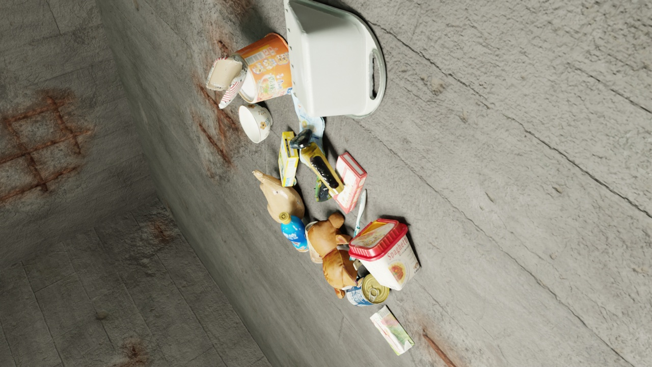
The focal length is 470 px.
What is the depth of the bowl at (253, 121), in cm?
130.5
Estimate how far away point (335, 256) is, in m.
1.141
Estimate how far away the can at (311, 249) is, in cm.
134.7
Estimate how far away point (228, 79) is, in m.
1.018
